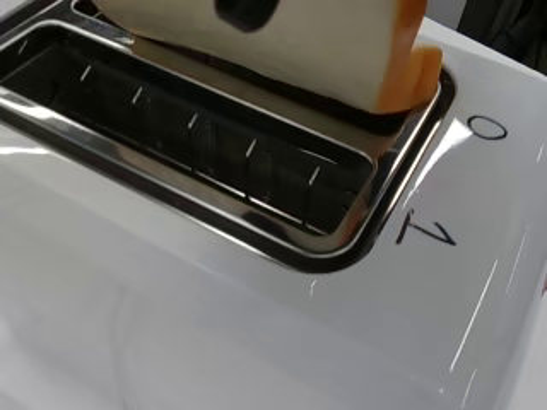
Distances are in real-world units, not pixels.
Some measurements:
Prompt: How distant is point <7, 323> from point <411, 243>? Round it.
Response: Around 12 in.

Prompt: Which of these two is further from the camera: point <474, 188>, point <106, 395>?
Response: Point <474, 188>.

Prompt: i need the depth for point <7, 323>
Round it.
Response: Around 15 in.

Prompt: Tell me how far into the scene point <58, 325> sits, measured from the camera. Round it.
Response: Around 15 in.

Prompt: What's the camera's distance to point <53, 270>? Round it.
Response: Around 16 in.

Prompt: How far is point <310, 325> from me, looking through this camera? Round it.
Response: Around 15 in.

